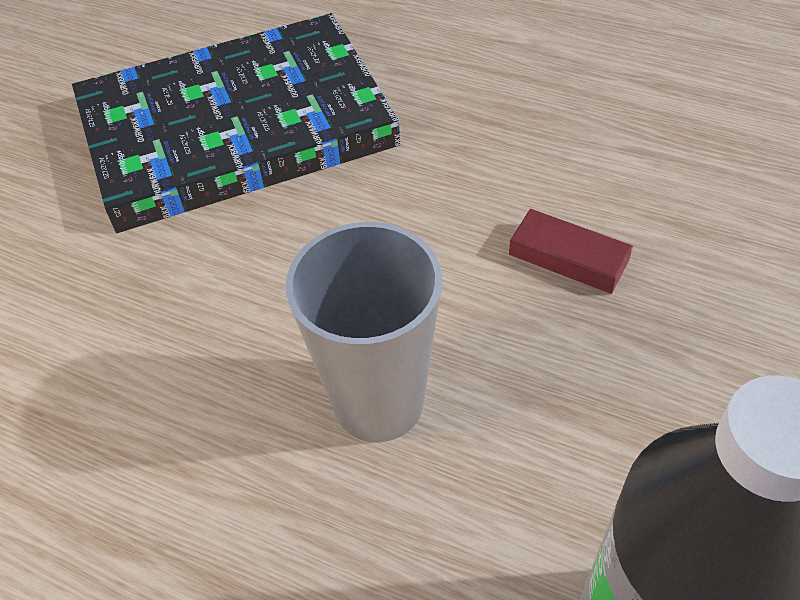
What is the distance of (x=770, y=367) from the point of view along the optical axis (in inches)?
17.65

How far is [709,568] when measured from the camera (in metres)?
0.240

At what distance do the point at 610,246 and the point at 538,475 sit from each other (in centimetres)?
14.4

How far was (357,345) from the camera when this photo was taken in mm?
345

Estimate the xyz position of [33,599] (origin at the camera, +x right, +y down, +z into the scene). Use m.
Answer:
(-0.168, 0.137, 0.390)

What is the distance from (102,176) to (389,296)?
8.85 inches

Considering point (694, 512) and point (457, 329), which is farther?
point (457, 329)

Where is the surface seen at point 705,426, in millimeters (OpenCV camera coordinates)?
(93, 39, 260)

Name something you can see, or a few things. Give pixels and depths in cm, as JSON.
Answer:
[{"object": "block", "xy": [570, 250], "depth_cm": 48.3}]

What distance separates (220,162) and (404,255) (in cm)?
19.3

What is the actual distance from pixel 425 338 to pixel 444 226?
0.165m

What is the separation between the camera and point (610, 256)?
1.571ft

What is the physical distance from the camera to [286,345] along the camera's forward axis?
47.0 cm

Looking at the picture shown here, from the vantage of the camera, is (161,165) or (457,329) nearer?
(457,329)

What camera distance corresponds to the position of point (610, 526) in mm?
288

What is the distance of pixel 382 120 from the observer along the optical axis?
548 millimetres

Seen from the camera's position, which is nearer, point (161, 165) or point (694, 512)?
point (694, 512)

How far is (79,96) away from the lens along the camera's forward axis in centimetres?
57.6
